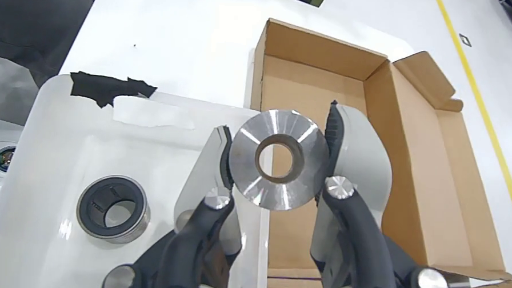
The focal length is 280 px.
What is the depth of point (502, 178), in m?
1.621
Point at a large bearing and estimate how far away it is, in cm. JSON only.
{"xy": [113, 211], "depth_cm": 28.0}
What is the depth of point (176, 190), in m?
0.312
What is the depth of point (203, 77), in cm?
38.7
